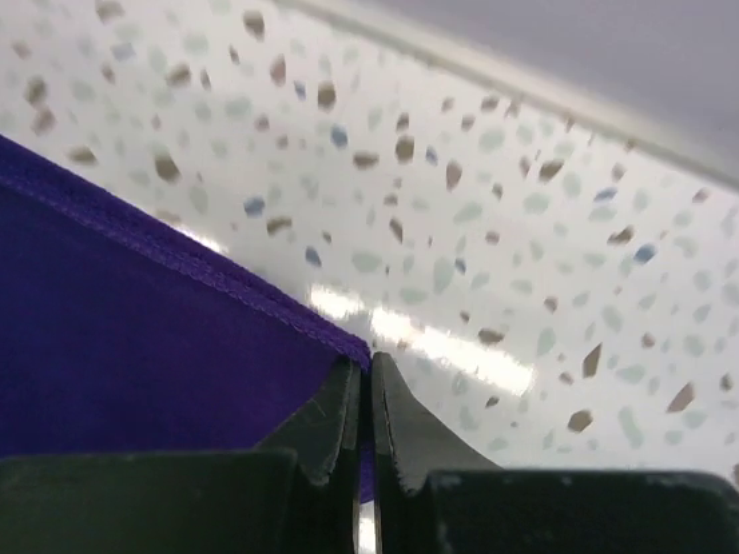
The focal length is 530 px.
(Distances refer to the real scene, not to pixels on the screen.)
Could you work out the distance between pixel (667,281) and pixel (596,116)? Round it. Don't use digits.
fourteen centimetres
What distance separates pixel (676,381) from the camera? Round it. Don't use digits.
thirty-nine centimetres
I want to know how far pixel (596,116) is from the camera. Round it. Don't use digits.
forty-one centimetres
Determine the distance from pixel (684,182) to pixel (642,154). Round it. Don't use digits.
four centimetres
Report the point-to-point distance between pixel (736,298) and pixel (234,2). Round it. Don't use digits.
forty-four centimetres
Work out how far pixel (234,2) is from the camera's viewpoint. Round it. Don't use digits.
forty-one centimetres
